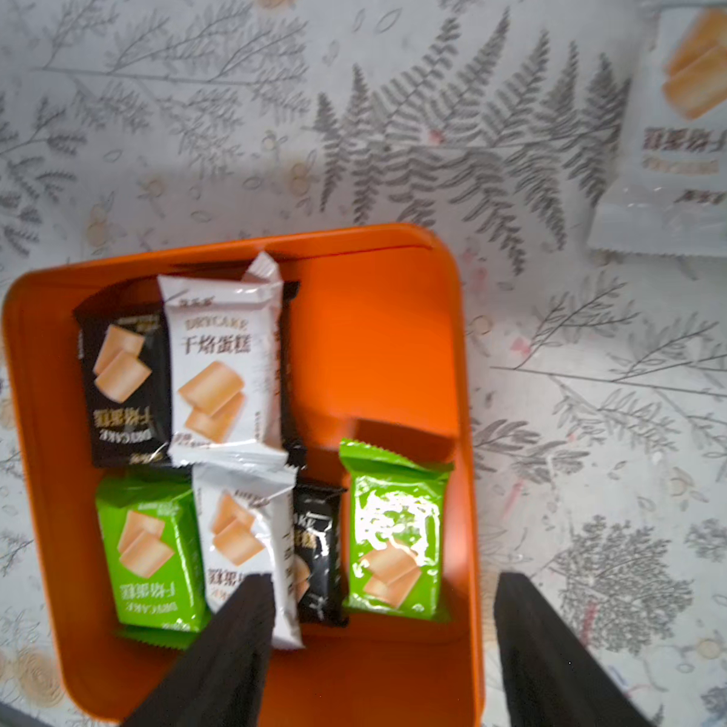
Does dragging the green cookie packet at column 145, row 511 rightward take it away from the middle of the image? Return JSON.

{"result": "no"}

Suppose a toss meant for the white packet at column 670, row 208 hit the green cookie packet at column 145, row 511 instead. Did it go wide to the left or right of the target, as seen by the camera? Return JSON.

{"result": "left"}

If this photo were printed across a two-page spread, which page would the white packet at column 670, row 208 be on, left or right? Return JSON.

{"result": "right"}

